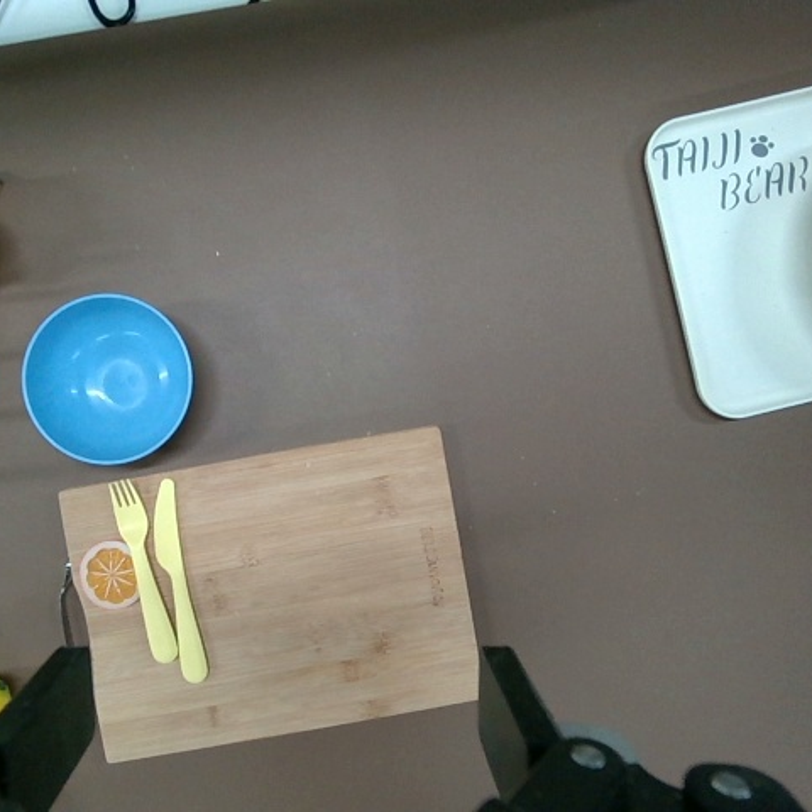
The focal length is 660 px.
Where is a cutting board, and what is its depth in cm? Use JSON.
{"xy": [323, 592], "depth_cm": 55.5}
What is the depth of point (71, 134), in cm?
56.8
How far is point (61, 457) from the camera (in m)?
0.567
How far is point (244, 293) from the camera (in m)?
0.569
